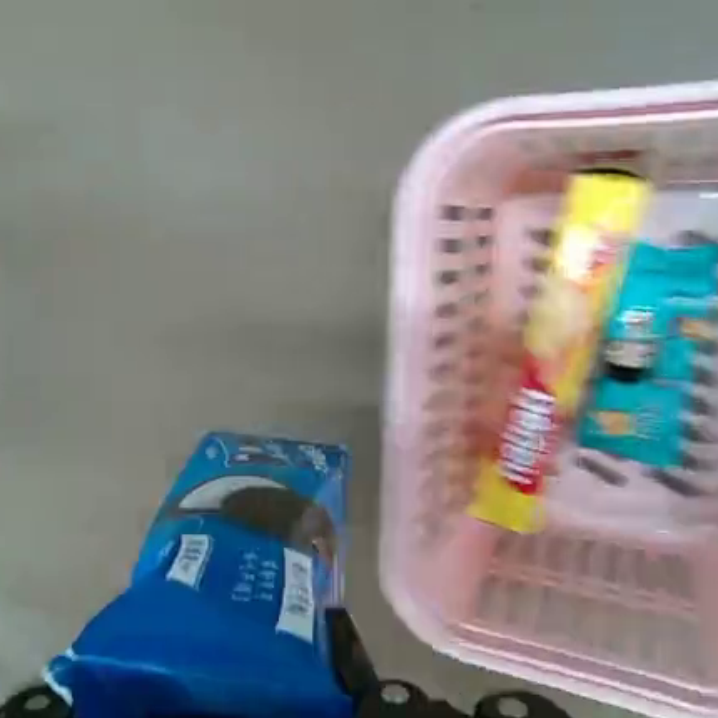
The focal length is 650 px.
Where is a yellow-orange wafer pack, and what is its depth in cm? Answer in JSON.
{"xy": [603, 201], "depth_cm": 30.9}
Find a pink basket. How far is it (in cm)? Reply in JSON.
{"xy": [657, 601], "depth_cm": 36.5}
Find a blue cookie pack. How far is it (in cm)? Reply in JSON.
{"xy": [214, 638], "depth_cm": 12.2}
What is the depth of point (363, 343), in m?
0.485
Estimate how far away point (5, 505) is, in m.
0.723
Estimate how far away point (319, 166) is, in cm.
46.7
